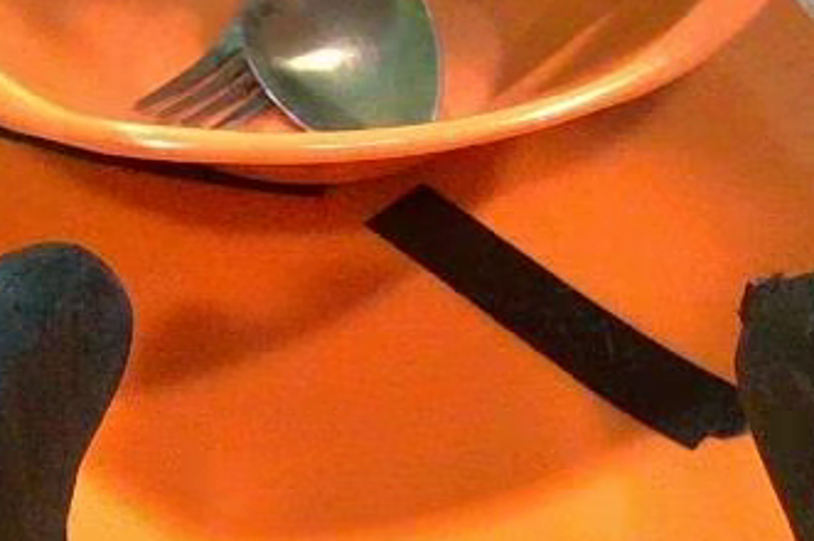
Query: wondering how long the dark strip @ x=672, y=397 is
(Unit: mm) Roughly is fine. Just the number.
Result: 73
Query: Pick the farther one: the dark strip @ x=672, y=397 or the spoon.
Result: spoon
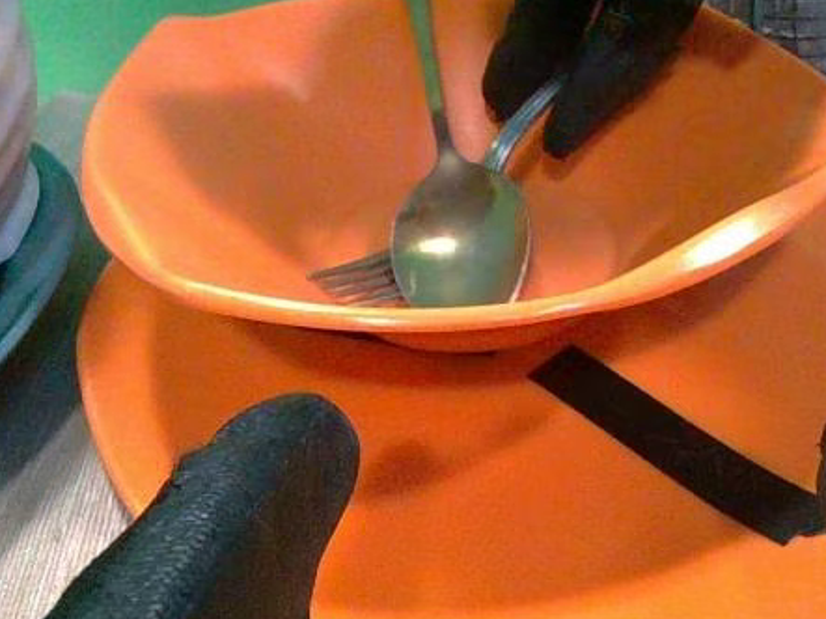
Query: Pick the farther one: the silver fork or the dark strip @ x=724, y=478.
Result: silver fork
